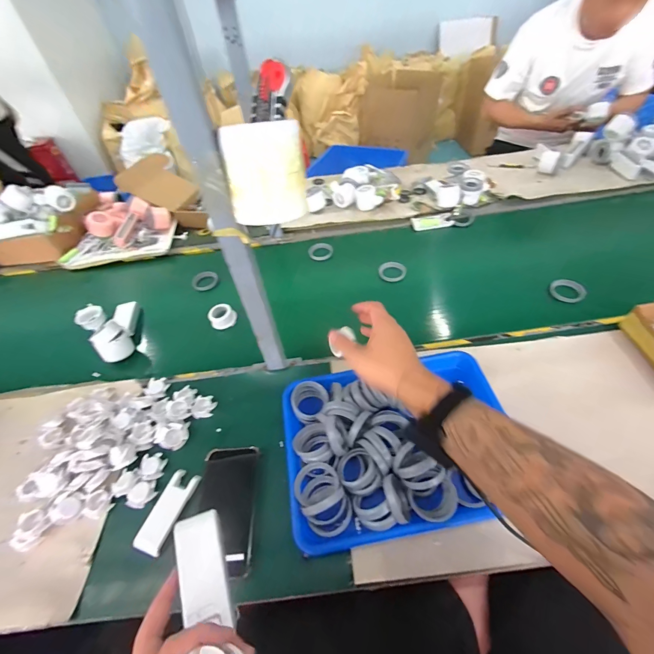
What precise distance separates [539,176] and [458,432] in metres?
1.086

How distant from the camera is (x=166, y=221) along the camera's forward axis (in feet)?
3.186

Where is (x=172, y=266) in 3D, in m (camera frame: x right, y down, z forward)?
(-0.453, -0.177, 0.940)

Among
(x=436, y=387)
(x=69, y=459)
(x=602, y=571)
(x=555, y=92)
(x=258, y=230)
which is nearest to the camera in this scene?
(x=602, y=571)

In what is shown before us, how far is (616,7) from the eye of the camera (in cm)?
110.9

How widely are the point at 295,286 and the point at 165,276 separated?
419 mm

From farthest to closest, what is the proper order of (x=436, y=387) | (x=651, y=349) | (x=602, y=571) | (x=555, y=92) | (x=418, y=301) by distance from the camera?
(x=555, y=92), (x=418, y=301), (x=651, y=349), (x=436, y=387), (x=602, y=571)

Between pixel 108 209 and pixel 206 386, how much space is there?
0.866 meters

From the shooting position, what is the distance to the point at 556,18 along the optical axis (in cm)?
126.6

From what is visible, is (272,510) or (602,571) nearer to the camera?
(602,571)

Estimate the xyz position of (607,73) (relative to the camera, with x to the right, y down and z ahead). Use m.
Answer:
(1.170, -1.059, 1.342)

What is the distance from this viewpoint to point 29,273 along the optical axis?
3.102 feet

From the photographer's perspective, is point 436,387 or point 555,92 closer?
point 436,387

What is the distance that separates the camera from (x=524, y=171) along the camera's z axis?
108.9 centimetres

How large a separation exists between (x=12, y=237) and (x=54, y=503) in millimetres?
855

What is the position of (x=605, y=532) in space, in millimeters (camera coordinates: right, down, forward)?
(200, 148, 231)

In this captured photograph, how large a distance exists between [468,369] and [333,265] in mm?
437

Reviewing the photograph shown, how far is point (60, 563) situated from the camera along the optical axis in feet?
1.454

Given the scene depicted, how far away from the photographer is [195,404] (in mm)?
563

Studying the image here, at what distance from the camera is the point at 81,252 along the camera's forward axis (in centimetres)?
93.4

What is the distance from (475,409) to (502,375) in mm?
298

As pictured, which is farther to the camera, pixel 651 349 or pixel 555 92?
pixel 555 92

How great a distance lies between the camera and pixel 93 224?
932 mm
